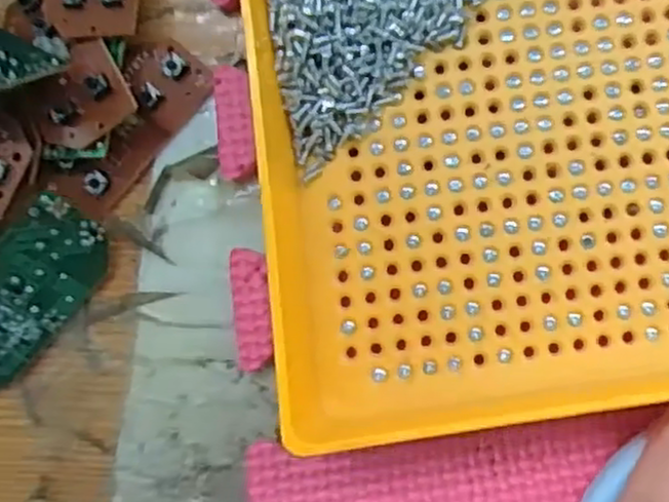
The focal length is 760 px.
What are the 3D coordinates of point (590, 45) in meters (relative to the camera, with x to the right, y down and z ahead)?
(0.075, -0.060, 0.207)

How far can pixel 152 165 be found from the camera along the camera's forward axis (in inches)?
9.89

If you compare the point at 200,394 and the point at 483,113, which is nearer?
the point at 483,113

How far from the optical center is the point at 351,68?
213 millimetres

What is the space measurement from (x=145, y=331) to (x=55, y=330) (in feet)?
0.087

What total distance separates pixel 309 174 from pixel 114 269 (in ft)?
0.234

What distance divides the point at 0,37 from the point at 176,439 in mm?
129

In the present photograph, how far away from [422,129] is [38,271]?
121mm

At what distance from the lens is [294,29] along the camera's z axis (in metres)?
0.210

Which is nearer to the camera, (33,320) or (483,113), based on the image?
(483,113)

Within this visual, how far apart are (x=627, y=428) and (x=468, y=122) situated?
3.91 inches

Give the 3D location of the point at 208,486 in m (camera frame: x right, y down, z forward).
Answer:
(-0.034, 0.068, 0.246)

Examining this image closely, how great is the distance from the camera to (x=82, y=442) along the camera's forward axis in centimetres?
25.2

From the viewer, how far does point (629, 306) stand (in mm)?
202

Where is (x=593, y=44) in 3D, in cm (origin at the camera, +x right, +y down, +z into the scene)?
(7.6, -6.0, 20.7)

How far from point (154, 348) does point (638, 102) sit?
0.532 ft

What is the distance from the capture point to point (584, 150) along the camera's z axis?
0.677 ft

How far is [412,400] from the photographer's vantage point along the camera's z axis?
0.689ft

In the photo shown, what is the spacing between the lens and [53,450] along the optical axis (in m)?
0.256

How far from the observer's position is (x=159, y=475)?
24.6cm
